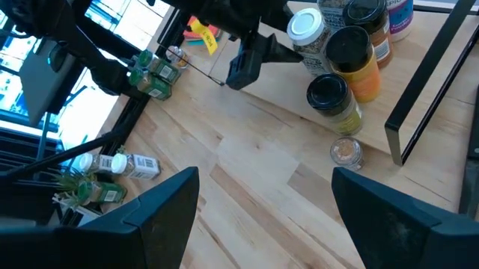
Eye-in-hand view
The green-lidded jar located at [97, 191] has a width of 0.05 m.
